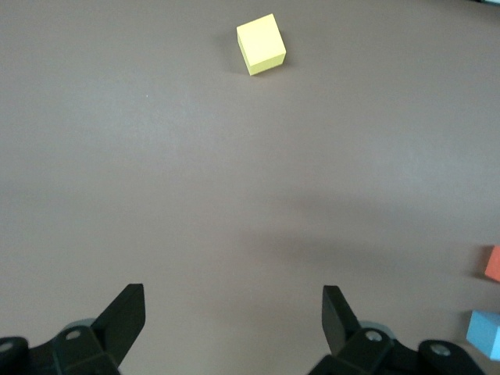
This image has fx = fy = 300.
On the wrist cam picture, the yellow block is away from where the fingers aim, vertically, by 27.3 cm up.
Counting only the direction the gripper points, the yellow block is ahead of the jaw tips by 33.3 cm.
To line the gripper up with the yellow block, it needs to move 2.1 cm to the right.
